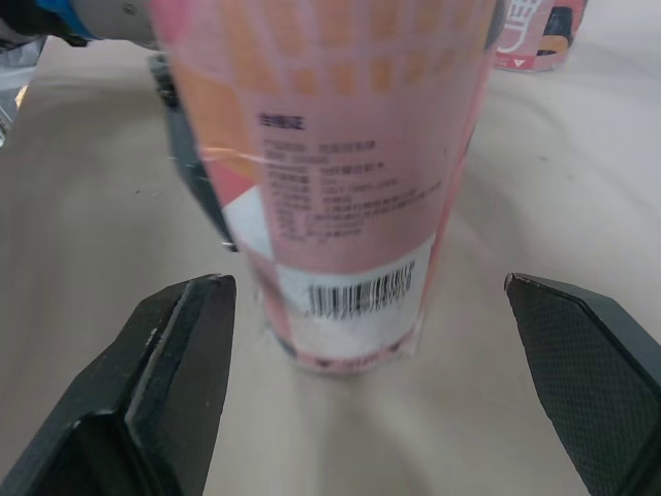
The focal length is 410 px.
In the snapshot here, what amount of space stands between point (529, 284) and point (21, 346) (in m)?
0.156

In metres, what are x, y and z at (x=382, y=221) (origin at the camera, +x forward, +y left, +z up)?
(0.076, -0.010, 0.005)

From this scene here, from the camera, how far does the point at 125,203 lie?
0.183 m

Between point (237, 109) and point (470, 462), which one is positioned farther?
point (470, 462)

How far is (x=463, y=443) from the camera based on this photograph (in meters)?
0.108

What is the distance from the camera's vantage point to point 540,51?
0.240 meters

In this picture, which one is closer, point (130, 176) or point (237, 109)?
point (237, 109)

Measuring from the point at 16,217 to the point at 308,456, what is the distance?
16.8 cm

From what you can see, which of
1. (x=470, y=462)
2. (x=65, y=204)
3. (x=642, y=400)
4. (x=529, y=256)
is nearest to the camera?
(x=642, y=400)

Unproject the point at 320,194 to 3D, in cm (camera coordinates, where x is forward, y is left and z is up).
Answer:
(6.9, 0.2, 0.9)

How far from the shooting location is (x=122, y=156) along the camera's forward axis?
20.9cm

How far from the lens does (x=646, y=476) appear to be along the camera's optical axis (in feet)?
0.205

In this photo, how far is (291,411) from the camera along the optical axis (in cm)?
11.7

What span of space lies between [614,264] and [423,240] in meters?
0.103

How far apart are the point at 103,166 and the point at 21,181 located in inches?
1.55

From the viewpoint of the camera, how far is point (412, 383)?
0.395 ft

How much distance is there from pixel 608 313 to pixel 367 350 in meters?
0.059

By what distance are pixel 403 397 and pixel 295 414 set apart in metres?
0.032

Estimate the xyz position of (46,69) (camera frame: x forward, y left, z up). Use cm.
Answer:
(28.7, 20.2, 12.9)

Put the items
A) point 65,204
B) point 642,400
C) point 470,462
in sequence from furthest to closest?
point 65,204 → point 470,462 → point 642,400

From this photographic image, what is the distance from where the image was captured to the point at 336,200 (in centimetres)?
7.0

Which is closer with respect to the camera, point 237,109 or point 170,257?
point 237,109

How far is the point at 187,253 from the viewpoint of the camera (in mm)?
159
